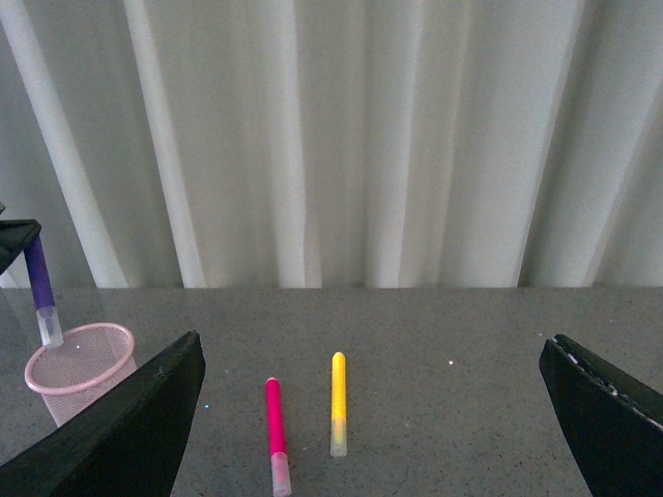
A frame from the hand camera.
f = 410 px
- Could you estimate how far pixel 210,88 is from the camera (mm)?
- 528 mm
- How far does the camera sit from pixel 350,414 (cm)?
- 43.5 cm
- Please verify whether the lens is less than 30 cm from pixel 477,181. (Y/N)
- N
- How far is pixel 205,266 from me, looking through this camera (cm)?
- 64.2 cm
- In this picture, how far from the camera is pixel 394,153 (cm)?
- 55.5 cm
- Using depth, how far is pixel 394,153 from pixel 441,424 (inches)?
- 13.3 in
